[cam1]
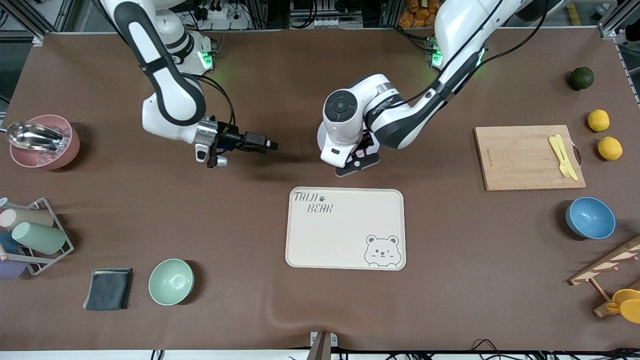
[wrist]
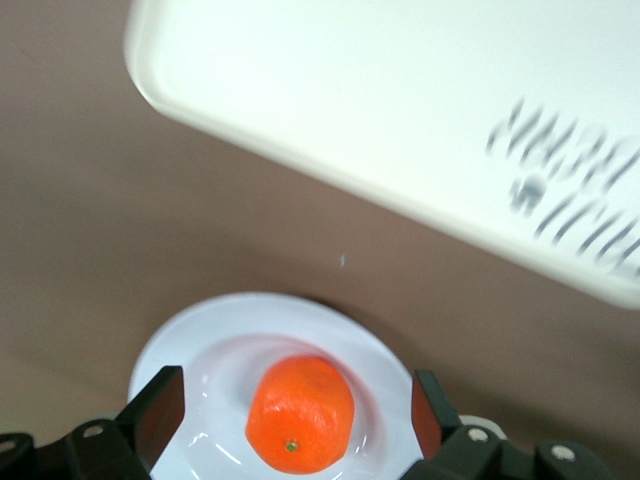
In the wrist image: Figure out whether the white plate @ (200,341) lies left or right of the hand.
left
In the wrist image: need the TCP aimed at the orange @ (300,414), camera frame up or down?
down
